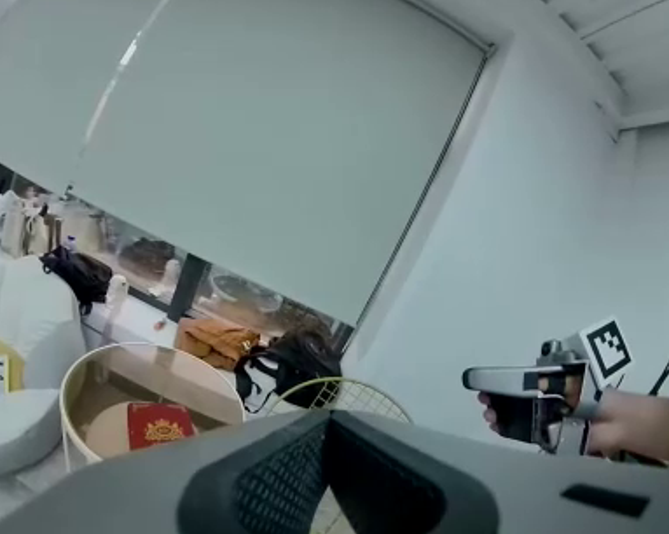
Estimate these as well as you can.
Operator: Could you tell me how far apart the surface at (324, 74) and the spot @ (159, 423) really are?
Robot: 154.4 cm
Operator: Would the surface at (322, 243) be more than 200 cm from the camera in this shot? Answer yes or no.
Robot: no
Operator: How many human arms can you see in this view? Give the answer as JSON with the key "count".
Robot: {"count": 1}
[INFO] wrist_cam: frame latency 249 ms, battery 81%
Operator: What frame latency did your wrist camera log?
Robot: The logged frame latency was 249 ms.
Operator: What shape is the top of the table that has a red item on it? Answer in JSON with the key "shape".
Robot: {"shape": "round"}
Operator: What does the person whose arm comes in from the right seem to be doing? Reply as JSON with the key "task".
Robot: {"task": "holding up a hand-held device with a black-and-white marker attached"}
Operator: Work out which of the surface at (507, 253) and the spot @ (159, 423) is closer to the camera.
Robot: the spot @ (159, 423)
